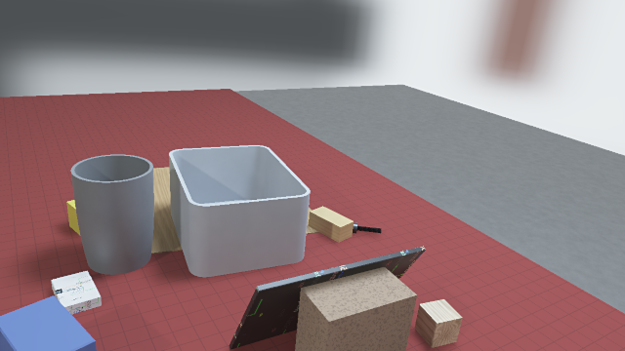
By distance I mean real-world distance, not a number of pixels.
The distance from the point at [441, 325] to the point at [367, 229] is 0.230 m.
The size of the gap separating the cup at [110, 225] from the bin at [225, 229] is 0.032 m.
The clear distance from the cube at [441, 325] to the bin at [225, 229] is 0.167 m.
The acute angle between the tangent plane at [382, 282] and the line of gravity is 90 deg.
